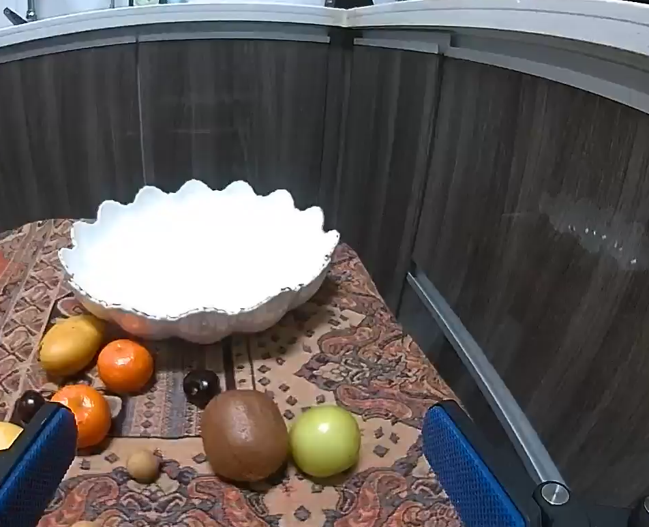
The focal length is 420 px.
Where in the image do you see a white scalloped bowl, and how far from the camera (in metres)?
[199, 256], 0.480 metres

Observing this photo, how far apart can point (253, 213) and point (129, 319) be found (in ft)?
0.834

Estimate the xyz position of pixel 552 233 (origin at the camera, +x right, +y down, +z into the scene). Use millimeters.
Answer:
(215, -29, 352)

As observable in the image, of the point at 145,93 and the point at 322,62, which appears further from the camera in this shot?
the point at 322,62

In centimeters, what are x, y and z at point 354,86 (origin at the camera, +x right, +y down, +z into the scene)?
(7.2, -35.9, 80.5)

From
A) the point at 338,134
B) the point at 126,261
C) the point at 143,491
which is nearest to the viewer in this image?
the point at 143,491

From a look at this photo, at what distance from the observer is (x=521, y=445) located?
0.378 metres

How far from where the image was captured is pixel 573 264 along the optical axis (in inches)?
12.89

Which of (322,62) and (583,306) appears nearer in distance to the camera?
(583,306)

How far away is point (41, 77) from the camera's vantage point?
667mm

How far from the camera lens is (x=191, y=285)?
1.428ft

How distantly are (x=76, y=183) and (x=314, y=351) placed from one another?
2.418 feet

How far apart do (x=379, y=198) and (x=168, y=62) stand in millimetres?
498

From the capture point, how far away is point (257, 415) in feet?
0.806

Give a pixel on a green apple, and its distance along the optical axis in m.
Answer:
(325,440), 0.246 m

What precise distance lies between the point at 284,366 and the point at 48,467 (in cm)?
28.1

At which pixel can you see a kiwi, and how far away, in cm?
(245, 436), 23.4 cm

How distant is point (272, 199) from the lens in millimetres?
518

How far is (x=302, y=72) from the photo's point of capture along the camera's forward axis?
0.824m

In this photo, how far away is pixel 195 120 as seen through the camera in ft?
2.681
